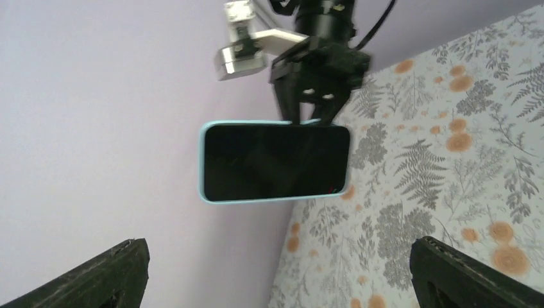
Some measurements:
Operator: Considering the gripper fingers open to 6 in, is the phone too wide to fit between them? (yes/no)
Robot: no
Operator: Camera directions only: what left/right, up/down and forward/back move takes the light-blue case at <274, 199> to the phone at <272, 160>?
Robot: left: 0.1 in; up: 1.4 in; back: 0.2 in
